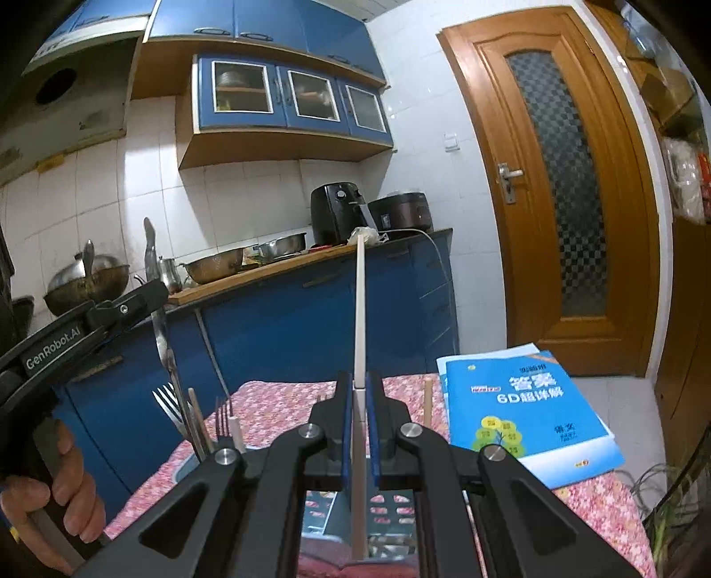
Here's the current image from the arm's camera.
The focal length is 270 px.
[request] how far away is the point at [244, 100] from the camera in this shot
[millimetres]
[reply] The depth is 741 millimetres.
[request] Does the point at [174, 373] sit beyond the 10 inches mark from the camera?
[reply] No.
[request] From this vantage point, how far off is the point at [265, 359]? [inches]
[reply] It's roughly 26.7 inches from the lens.
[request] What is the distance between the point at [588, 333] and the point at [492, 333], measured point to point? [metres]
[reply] Roughly 0.561 metres.
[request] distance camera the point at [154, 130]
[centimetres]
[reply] The point at [154, 130] sits about 73.4 centimetres away.
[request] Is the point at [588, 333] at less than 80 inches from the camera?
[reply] Yes.
